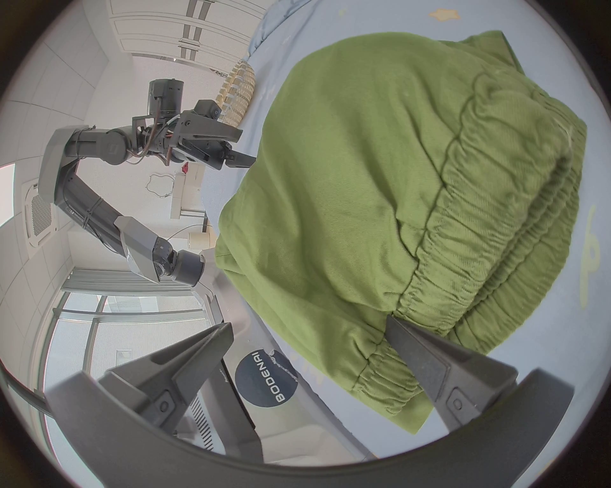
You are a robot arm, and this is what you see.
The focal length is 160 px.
Which sits closer to the camera, the spot at pixel 228,113 or the spot at pixel 172,287, in this frame? Answer: spot at pixel 228,113
Which sits closer to the camera, the spot at pixel 274,362 or the spot at pixel 217,185, in this frame? Answer: spot at pixel 274,362
Which sits closer to the camera, the spot at pixel 224,375 or the spot at pixel 429,170, in this frame? Answer: spot at pixel 429,170
